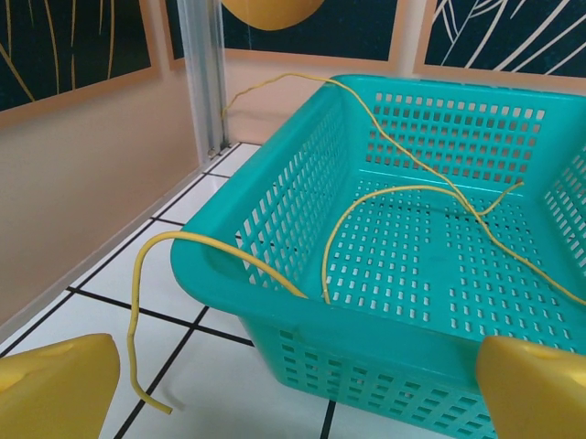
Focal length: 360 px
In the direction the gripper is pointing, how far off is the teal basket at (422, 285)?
153 mm.
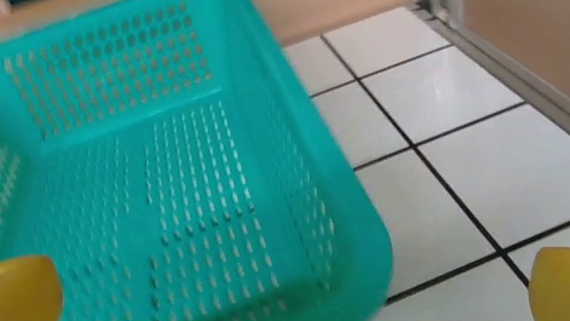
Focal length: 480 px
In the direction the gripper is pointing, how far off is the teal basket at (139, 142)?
293 mm.
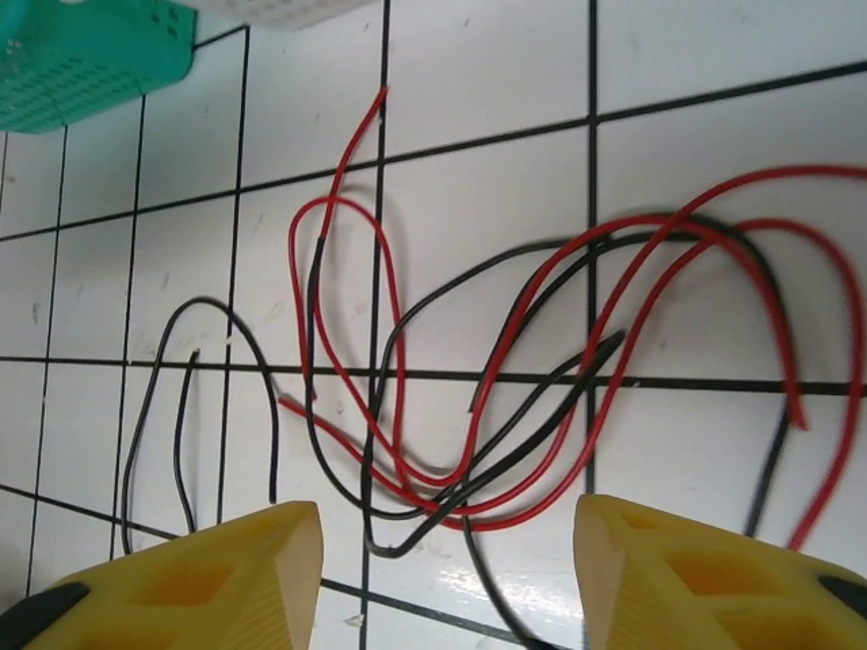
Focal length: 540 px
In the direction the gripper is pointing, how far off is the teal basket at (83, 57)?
248 mm.
